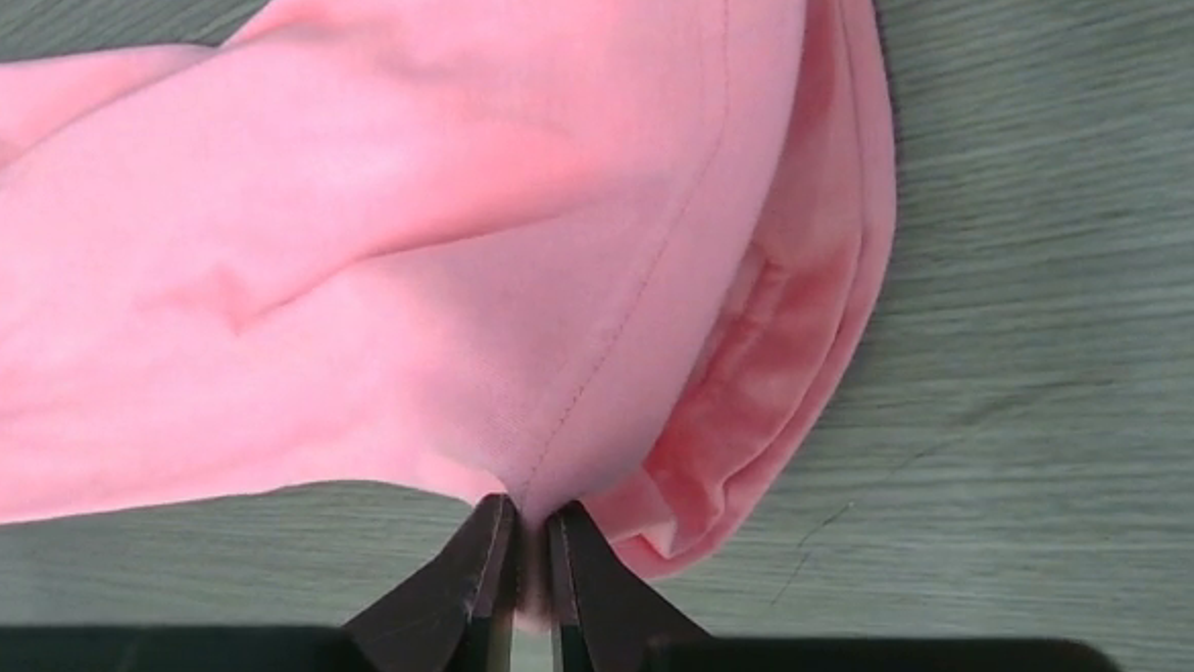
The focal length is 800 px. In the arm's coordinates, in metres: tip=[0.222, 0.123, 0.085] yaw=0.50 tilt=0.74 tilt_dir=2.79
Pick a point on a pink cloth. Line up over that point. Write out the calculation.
Pink cloth: pixel (521, 211)
Going straight down, the gripper lands at: (529, 510)
Offset right in the image ≈ -0.039 m
Offset up in the image ≈ 0.048 m
Image right, in the arm's axes = (cos(yaw), sin(yaw)) = (cos(0.50), sin(0.50)) = (0.878, 0.479)
Image up, in the arm's axes = (-sin(yaw), cos(yaw)) = (-0.479, 0.878)
Move = offset right * image right + offset up * image up = -0.039 * (0.878, 0.479) + 0.048 * (-0.479, 0.878) = (-0.057, 0.023) m
New position = tip + move = (0.222, 0.123) + (-0.057, 0.023) = (0.165, 0.146) m
Length of the move = sqrt((-0.057)^2 + 0.023^2) = 0.061 m
Lined up already (within 0.02 m)? 0.061 >= 0.02, so no
